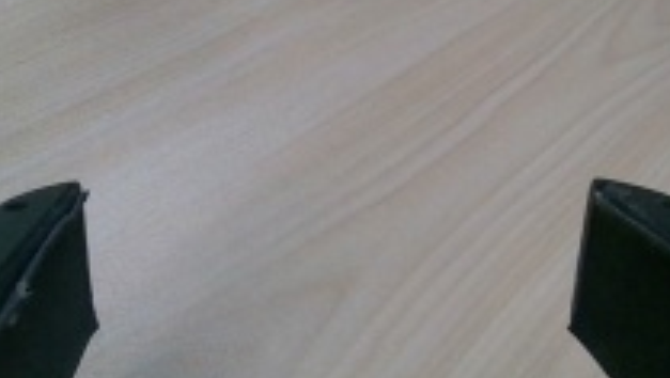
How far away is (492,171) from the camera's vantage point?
207 millimetres

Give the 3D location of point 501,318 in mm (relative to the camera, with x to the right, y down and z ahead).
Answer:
(42, 33, 182)

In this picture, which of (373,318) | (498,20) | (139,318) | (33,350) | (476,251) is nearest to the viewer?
(33,350)

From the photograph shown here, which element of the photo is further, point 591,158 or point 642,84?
point 642,84

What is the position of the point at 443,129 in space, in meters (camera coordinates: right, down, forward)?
(0.031, -0.017, 0.208)

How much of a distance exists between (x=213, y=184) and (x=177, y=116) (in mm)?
21

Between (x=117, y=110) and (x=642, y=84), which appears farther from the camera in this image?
(x=642, y=84)

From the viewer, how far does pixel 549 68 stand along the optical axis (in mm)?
240

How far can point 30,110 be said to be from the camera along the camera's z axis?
0.16 metres

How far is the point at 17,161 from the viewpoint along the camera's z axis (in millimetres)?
155

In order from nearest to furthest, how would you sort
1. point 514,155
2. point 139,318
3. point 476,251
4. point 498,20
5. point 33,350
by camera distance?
point 33,350 < point 139,318 < point 476,251 < point 514,155 < point 498,20

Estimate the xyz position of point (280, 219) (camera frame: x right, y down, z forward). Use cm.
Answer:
(-1.4, 0.8, 17.3)

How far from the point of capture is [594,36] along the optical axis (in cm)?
25.8

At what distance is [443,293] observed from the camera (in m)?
0.18

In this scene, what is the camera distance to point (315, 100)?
0.645ft

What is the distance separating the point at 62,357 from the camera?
0.09 metres

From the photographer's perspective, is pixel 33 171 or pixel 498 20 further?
pixel 498 20

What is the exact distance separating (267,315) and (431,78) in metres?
0.10

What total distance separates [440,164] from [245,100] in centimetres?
5.8

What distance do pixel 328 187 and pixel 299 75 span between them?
0.04 meters

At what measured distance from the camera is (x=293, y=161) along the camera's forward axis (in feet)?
0.60

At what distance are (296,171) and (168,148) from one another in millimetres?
34

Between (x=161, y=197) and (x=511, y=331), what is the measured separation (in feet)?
0.31
